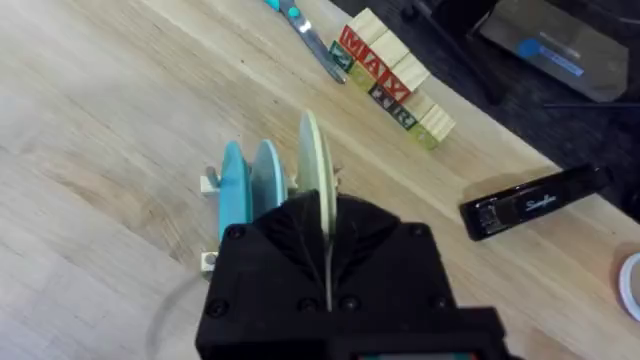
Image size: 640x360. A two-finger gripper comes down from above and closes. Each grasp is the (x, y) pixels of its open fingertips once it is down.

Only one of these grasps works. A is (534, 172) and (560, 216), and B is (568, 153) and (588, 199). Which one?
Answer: A

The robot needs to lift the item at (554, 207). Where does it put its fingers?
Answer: [[540, 173], [559, 215]]

